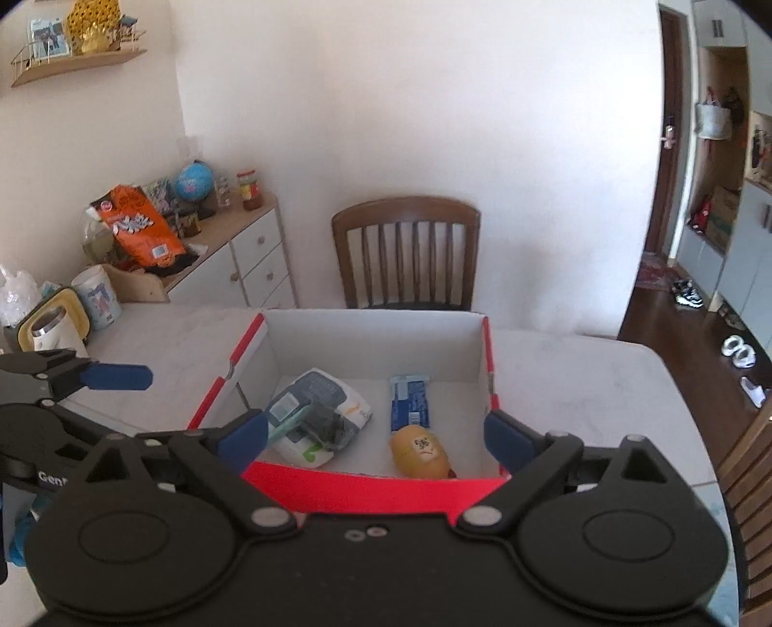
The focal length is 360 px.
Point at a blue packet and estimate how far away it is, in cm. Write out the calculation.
Position in the image: (408, 390)
Edges: (392, 404), (427, 403)
Apparent span = √((427 - 392)² + (404 - 403)²) = 35 px
Physical span ≈ 4.1 cm
Distance from the camera = focal length · physical span / apparent span = 360 · 4.1 / 35 = 42.2 cm
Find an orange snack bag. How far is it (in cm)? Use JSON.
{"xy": [140, 229], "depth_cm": 65.8}
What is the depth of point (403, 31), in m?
0.761
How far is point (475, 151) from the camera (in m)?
0.950
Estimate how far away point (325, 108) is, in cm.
95.6
